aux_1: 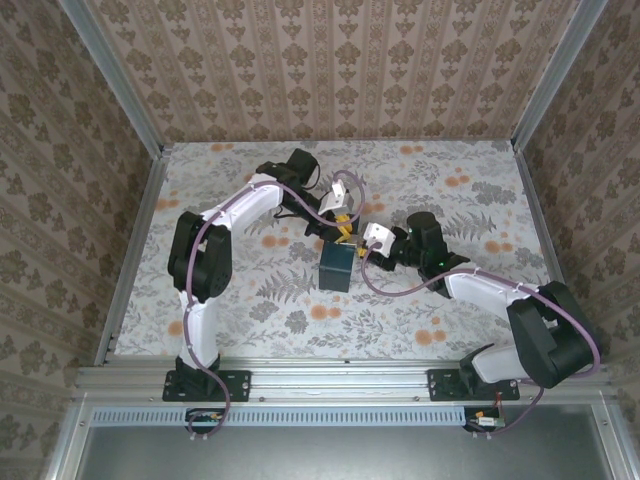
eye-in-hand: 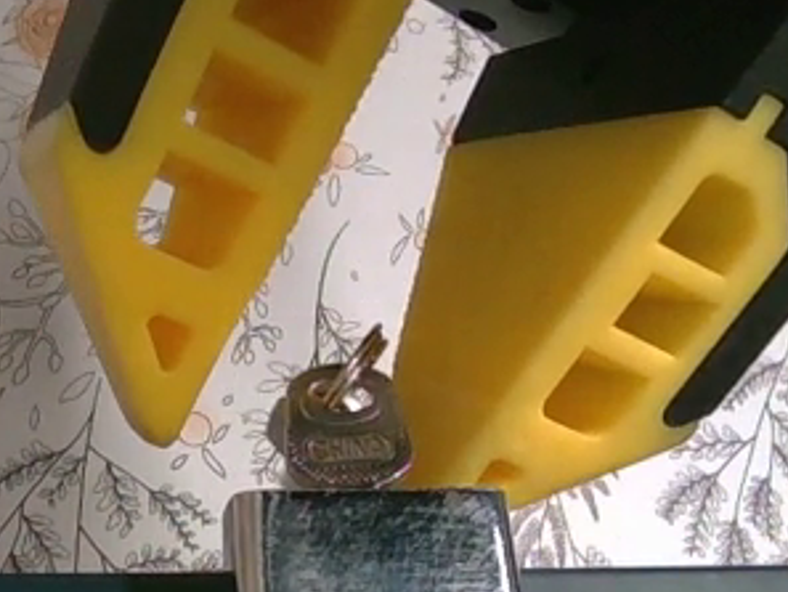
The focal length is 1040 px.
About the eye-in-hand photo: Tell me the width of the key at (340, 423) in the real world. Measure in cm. roughly 1.4 cm
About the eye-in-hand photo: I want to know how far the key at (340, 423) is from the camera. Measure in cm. It's 11.1 cm away.
